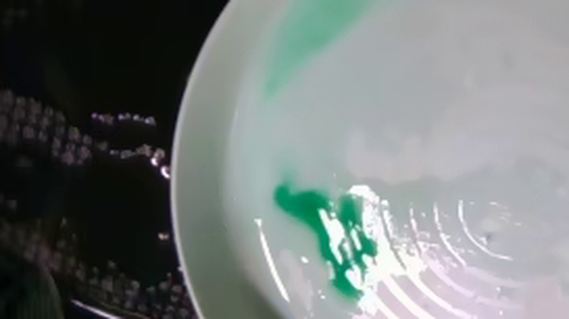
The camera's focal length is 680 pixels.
how far pixel (399, 34) from pixel (228, 301)
1) 5.9 inches
2) 3.6 inches
3) 15.3 inches
4) 9.5 inches
-> 2) 3.6 inches
Please report the distance between the lens and pixel (82, 172).
1) 15.3 inches
2) 8.9 inches
3) 26.2 inches
-> 2) 8.9 inches
How far is pixel (82, 172) to pixel (392, 226)?
1) 6.3 inches
2) 4.0 inches
-> 2) 4.0 inches
Report the depth value at pixel (57, 282).
1) 24.8 inches
2) 15.6 inches
3) 39.5 inches
4) 9.8 inches
-> 4) 9.8 inches
